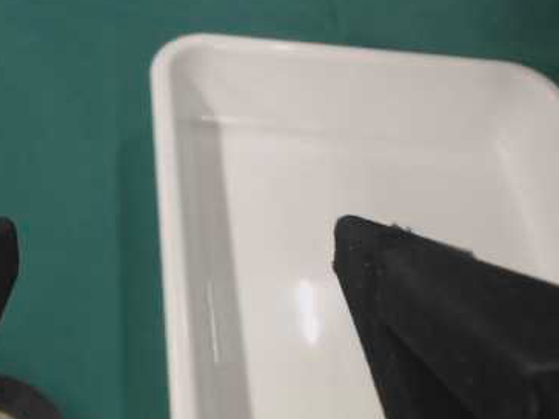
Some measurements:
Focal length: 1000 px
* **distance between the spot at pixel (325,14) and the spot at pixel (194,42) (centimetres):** 13.7
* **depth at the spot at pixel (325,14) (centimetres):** 59.4
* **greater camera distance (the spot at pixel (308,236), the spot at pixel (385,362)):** spot at pixel (308,236)
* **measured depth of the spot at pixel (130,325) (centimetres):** 42.3
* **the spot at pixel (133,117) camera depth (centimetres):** 50.1
